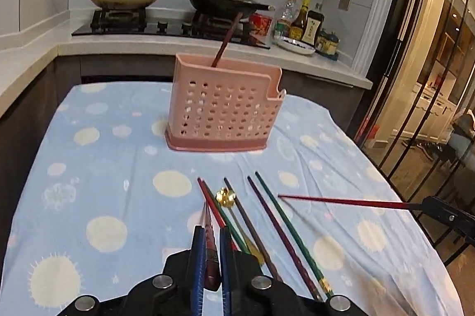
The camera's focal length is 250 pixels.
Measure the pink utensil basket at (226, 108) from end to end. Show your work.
Physical size ≈ 15.6 cm
Endpoints: (220, 151), (232, 59)
Size in the image = sqrt((232 - 220)^2 + (151 - 59)^2) = 93 px
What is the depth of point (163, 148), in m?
0.403
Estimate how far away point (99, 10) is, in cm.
78.3
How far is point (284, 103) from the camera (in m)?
0.643
